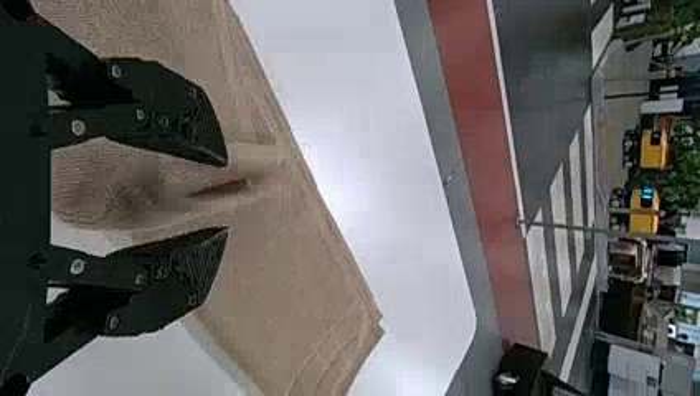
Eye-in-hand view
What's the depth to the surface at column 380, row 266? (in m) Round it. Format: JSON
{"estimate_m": 0.49}
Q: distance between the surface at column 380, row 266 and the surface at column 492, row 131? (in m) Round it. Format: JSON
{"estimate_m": 2.76}
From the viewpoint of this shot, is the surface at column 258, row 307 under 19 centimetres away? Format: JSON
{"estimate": false}
